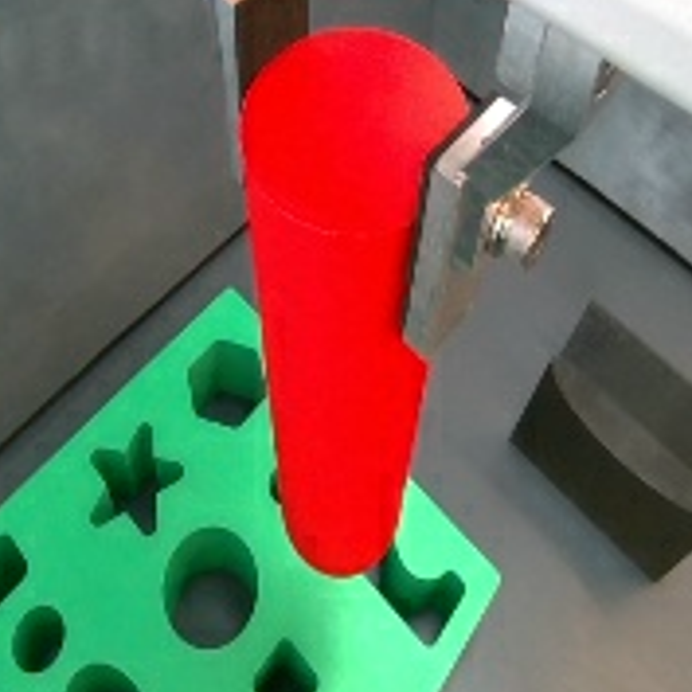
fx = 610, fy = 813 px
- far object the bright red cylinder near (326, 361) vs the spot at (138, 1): the spot at (138, 1)
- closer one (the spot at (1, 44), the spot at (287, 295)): the spot at (287, 295)
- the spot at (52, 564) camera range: 327 mm
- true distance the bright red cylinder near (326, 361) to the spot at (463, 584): 232 mm
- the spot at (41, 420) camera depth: 419 mm
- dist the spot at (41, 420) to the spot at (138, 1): 238 mm
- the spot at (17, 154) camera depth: 390 mm
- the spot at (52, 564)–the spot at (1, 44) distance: 248 mm
